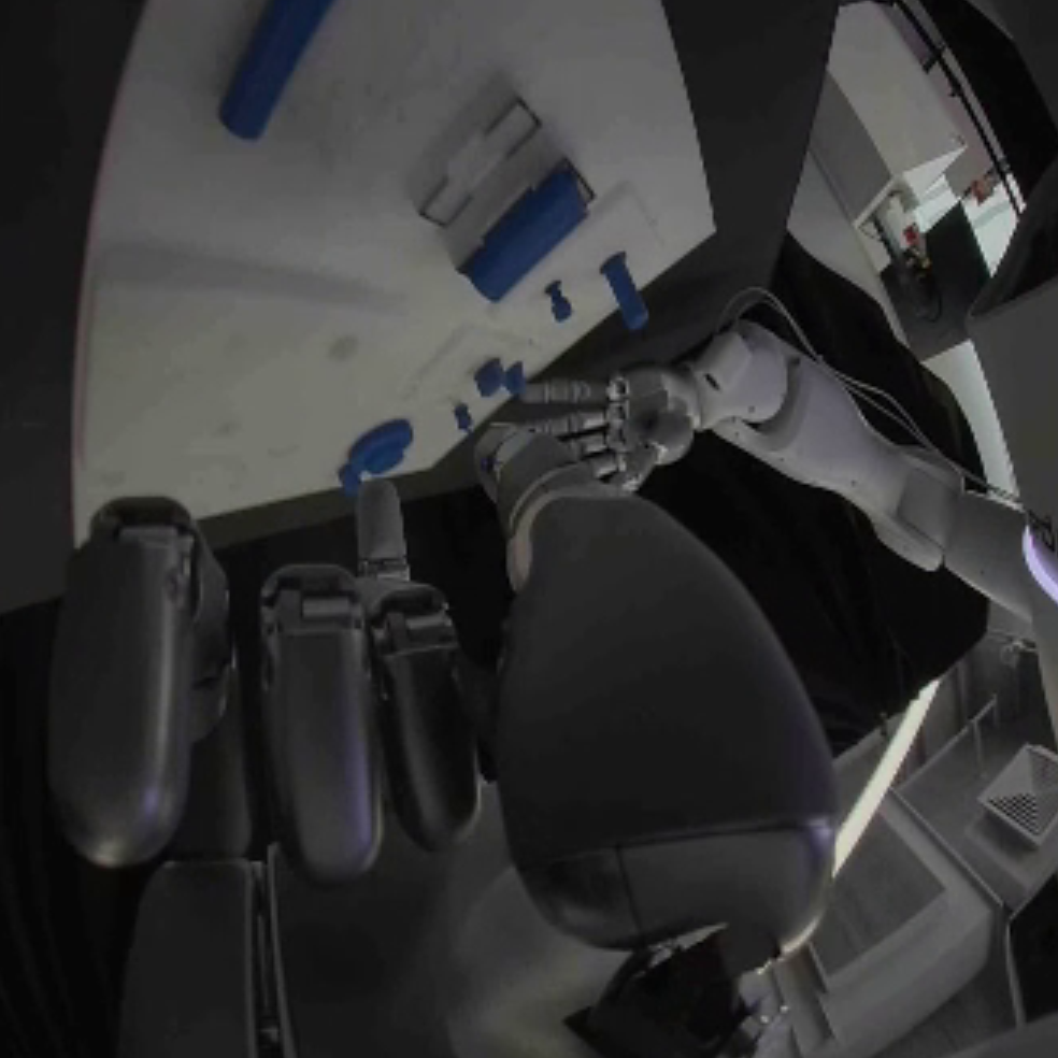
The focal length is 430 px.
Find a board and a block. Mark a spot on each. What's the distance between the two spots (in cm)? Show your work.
Board: at (372, 182), depth ~ 14.3 cm
Block: at (527, 233), depth ~ 17.7 cm
Gap in the image plane ~ 6.2 cm
Depth gap = 17.7 - 14.3 = 3.4 cm
Distance = sqrt(gap in the image plane**2 + depth gap**2) = sqrt(6.2**2 + 3.4**2) = 7.1 cm
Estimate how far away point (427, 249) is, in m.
0.194
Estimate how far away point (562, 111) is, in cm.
15.0
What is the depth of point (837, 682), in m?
1.005
